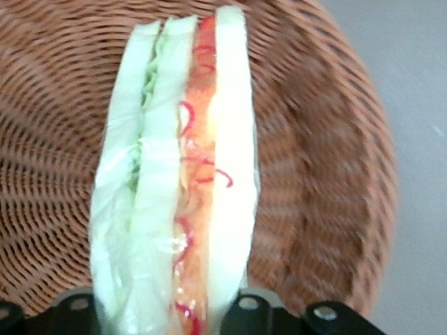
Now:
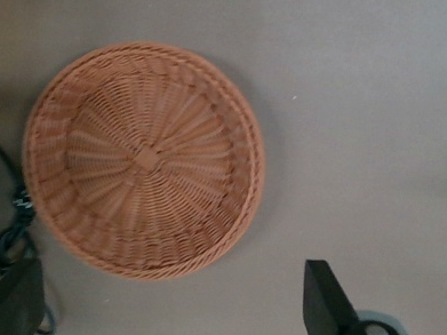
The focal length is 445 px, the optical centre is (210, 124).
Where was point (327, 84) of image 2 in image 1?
out of view
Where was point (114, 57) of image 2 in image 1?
out of view
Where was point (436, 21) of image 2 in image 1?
out of view
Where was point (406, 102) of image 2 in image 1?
out of view
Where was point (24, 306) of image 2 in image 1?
on the gripper
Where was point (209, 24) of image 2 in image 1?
out of view
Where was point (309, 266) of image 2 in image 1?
on the gripper
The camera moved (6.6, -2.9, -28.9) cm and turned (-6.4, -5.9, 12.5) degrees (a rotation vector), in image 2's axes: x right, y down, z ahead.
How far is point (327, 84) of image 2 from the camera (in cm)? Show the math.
Same point in image 1: out of view, so can't triangulate
Depth by eye ≈ 55.4 cm
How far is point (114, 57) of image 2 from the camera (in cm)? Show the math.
Same point in image 1: out of view, so can't triangulate
Depth by eye ≈ 51.5 cm
